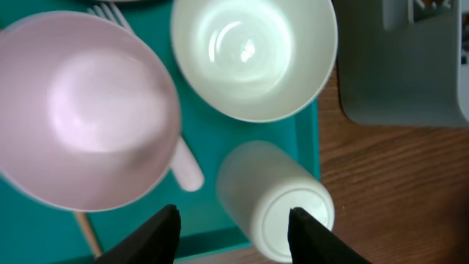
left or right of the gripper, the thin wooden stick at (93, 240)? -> Left, I think.
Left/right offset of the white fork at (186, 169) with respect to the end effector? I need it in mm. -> That's 41 millimeters to the left.
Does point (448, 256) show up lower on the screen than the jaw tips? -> Yes.
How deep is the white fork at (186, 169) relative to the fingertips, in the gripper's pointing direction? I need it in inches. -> Looks like 4 inches.
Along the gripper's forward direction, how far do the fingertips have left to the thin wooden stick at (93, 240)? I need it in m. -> Approximately 0.07 meters.
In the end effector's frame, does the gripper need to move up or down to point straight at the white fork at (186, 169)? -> The gripper should go down.
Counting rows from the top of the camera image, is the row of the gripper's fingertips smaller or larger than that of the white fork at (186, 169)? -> The row number is larger for the gripper's fingertips.
